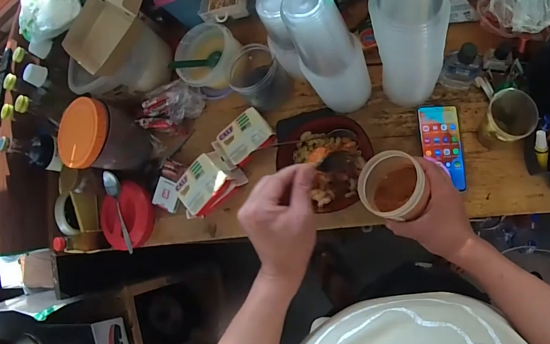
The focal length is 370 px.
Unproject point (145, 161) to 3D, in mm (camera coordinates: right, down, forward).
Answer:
(-279, -31, 760)

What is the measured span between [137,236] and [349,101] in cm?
48.4

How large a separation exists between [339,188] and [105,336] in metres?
0.713

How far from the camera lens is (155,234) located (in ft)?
2.426

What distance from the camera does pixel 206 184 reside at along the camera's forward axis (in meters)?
0.657

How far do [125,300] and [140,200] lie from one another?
1.178ft

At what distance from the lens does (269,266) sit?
0.408 meters

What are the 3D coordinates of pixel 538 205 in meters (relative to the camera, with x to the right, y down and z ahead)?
(0.442, 0.044, 0.514)

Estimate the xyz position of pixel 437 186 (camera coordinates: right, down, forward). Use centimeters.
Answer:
(21.3, 1.6, 45.9)

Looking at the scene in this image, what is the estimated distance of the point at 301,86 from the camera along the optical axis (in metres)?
0.680

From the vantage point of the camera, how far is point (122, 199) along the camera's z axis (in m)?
0.733

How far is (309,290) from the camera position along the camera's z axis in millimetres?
1410

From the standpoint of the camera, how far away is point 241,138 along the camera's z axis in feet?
2.222

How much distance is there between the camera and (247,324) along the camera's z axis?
1.266 feet

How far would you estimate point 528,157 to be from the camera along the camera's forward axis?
20.89 inches
